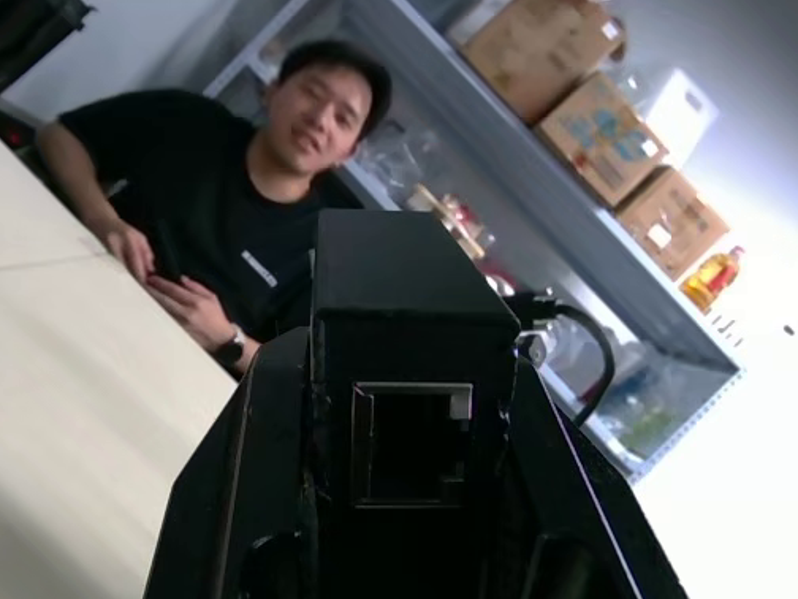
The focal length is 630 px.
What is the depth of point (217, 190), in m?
1.024
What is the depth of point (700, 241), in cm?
145.2
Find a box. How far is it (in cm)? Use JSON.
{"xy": [596, 132], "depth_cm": 136.6}
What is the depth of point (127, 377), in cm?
50.6
